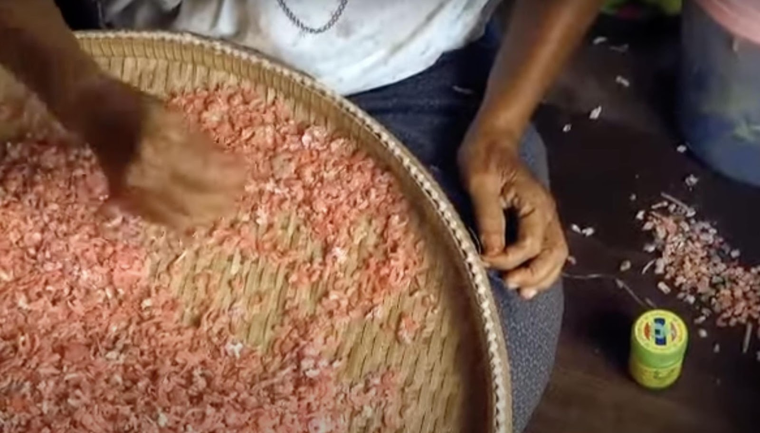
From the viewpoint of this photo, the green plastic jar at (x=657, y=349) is 1.87 m away.
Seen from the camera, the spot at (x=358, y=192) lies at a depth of 1.59 m.
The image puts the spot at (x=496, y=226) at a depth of 1.59 m.
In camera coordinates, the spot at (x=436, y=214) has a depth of 1.54 m.
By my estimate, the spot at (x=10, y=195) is 1.61 m from the camera.
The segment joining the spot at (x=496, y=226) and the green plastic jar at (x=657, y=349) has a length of 0.35 m.
